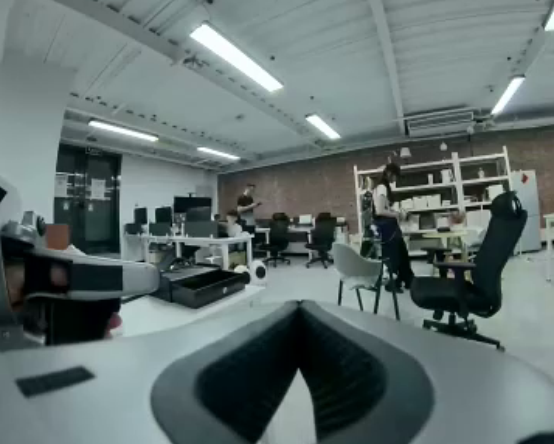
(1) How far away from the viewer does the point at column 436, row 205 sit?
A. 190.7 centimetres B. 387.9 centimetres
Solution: B
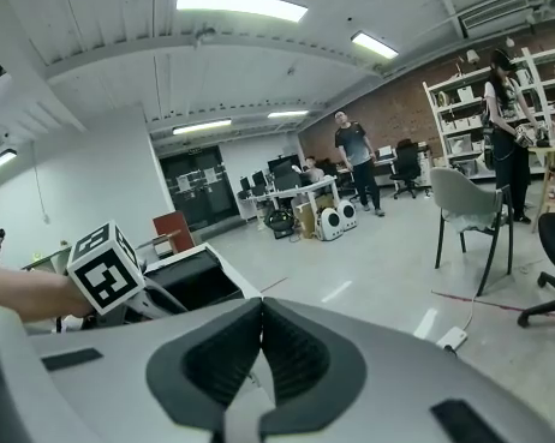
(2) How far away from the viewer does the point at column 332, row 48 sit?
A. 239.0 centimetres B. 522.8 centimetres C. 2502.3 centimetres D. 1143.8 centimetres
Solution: A
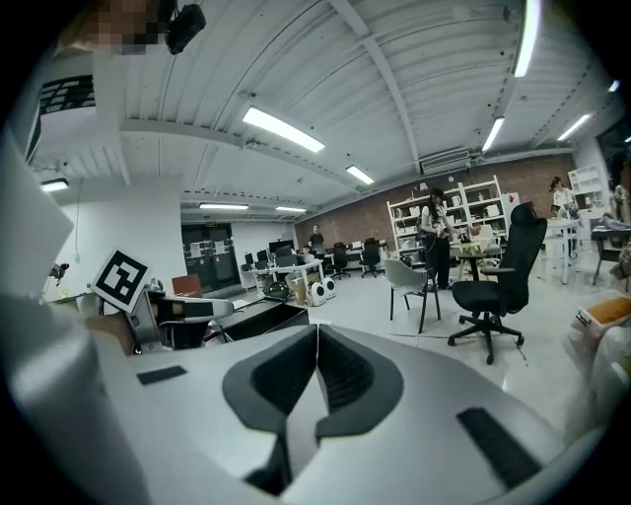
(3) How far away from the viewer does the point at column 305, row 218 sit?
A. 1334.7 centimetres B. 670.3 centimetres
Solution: B
